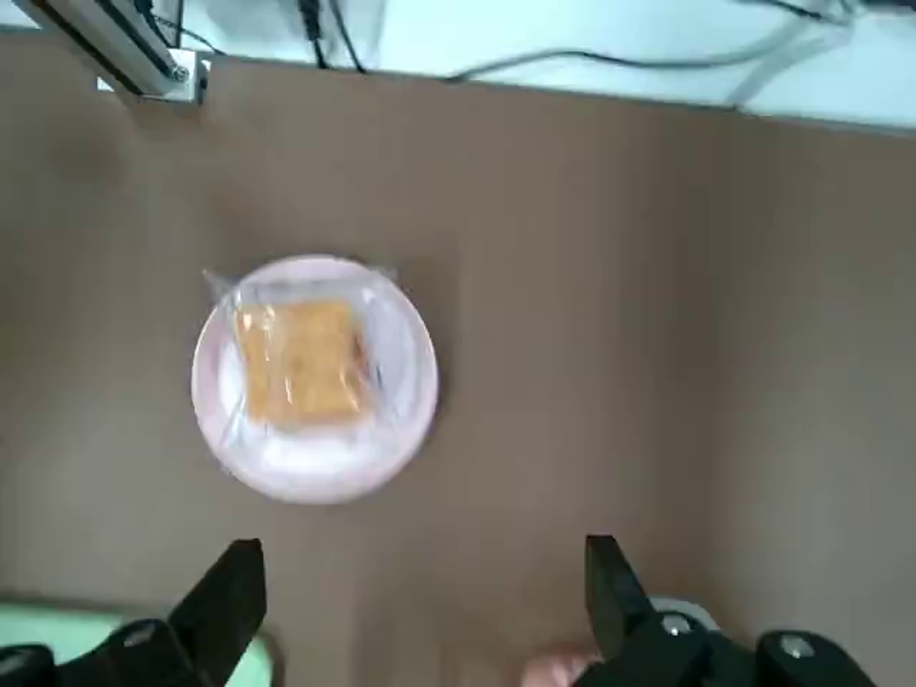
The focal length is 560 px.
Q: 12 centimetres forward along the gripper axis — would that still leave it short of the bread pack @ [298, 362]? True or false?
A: True.
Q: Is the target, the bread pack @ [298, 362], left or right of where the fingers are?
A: Left.
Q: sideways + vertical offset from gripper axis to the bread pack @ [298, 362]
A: Left by 9.4 centimetres, up by 2.1 centimetres.
